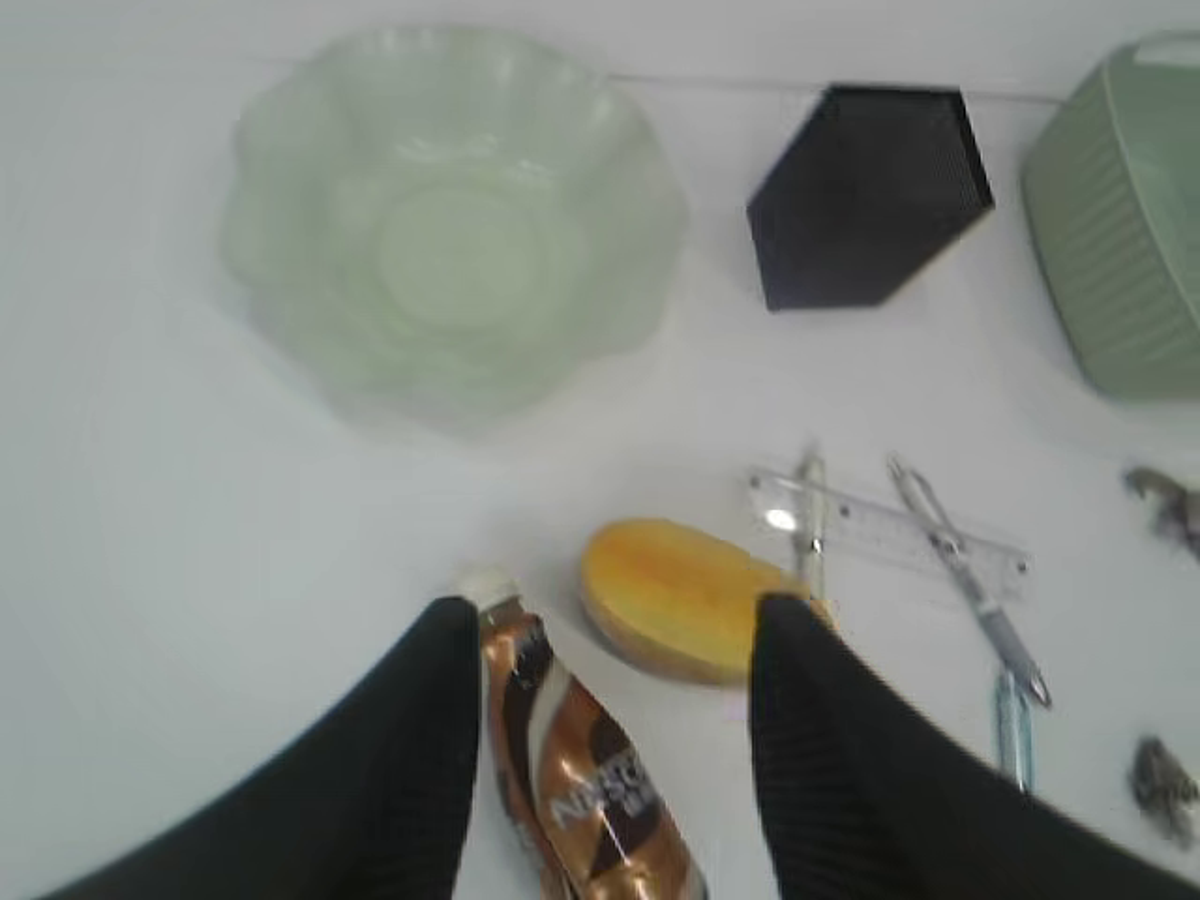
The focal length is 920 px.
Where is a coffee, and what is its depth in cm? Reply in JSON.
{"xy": [584, 771], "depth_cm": 35.3}
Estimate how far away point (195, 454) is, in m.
0.415
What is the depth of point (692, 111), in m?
0.549
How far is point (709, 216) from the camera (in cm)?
52.6
